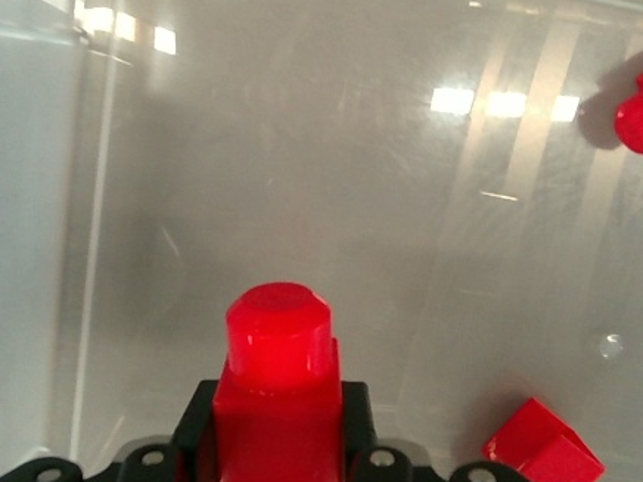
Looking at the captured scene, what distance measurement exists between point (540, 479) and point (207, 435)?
0.183m

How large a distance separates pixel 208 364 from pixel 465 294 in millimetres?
123

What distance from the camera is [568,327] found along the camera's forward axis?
27.2 centimetres

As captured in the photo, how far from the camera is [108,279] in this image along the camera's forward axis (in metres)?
0.254

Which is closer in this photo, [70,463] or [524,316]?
[70,463]

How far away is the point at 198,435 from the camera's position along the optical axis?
0.429ft

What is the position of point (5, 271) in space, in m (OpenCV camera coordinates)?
(-0.142, 0.014, 0.254)

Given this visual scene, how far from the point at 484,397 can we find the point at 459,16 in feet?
0.577

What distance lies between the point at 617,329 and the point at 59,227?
26.2cm

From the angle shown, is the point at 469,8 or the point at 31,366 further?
the point at 31,366

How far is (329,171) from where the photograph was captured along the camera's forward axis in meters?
0.247

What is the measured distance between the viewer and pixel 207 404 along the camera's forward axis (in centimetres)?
14.6

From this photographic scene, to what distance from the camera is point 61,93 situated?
0.235 metres

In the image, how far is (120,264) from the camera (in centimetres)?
25.3

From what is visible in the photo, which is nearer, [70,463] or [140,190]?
[70,463]

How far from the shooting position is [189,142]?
0.240 m

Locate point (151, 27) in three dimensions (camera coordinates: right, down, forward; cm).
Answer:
(-6.9, -8.7, 22.8)
